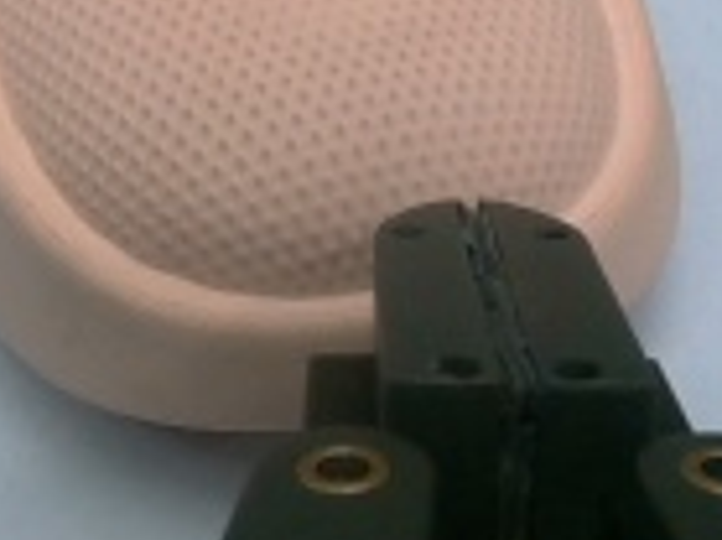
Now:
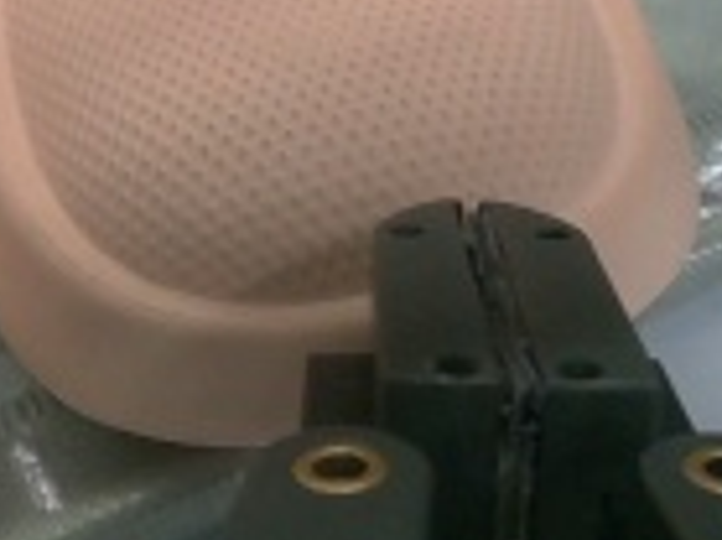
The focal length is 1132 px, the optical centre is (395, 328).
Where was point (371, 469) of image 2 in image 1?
on the gripper
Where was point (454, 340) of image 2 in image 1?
on the gripper
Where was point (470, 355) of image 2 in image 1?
on the gripper
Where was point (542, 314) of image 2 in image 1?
on the gripper
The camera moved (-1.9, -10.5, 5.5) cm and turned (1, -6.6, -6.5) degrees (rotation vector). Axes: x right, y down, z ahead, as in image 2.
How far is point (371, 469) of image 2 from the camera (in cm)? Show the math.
Same point in image 1: it moves with the camera, so can't triangulate
Depth by eye ≈ 7.7 cm
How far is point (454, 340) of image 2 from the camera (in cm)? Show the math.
Same point in image 1: it moves with the camera, so can't triangulate
Depth by eye ≈ 8.7 cm
